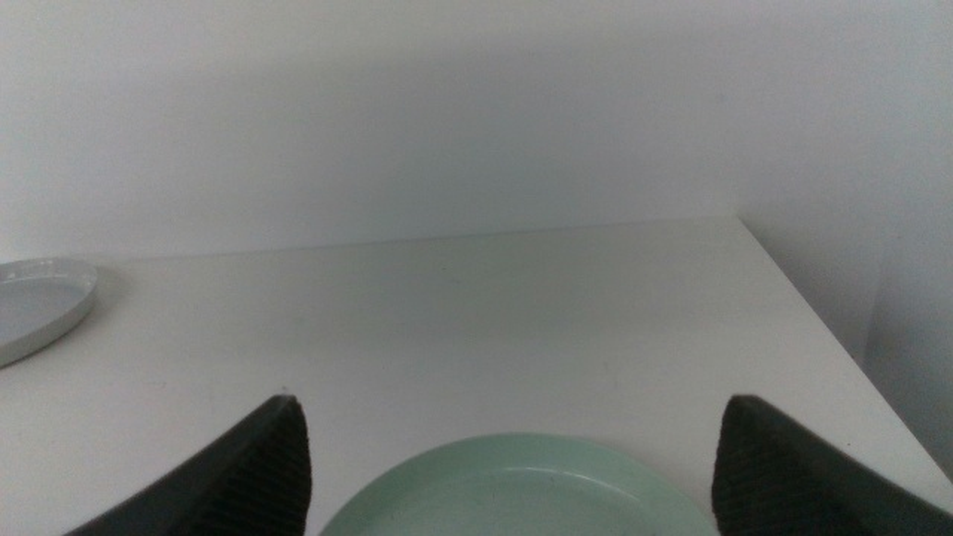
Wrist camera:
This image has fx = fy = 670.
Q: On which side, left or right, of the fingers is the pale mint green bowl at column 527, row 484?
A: right
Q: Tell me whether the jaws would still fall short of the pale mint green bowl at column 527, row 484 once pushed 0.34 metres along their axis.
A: no
